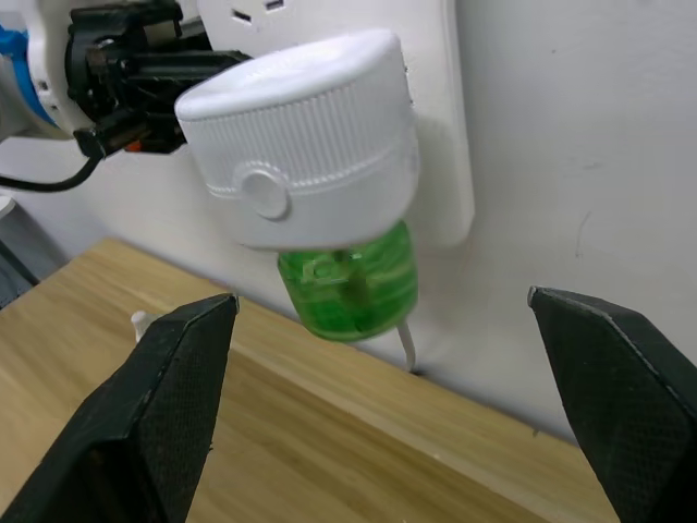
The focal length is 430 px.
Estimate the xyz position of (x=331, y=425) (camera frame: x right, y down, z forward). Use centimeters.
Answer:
(-1.3, 12.4, 31.4)

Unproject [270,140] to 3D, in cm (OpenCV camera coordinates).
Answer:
(-1.7, -2.6, 9.4)

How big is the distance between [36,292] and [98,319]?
0.476 feet

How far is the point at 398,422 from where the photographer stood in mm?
307

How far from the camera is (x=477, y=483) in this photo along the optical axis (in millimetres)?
268

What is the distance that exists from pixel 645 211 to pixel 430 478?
0.665 ft

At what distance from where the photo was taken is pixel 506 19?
0.163 meters

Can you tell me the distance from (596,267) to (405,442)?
0.172 m

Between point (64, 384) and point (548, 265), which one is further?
point (64, 384)

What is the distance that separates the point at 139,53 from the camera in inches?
6.71

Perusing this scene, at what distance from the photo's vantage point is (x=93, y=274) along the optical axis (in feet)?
1.751

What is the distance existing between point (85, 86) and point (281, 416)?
0.252 metres

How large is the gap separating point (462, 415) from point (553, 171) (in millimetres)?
188

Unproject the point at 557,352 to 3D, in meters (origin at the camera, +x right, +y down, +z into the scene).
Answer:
(0.045, 0.021, 0.092)

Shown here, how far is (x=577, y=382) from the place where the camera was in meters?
0.083

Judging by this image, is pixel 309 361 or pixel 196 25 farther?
pixel 309 361

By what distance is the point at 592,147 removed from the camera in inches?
6.92

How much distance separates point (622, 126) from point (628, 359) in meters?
0.134

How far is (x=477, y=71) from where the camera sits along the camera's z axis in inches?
7.11

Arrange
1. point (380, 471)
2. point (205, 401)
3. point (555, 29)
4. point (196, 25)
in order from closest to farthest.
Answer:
point (205, 401)
point (555, 29)
point (196, 25)
point (380, 471)

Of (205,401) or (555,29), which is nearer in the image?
(205,401)

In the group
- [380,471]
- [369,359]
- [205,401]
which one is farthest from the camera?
[369,359]

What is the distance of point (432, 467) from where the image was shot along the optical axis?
27.9cm
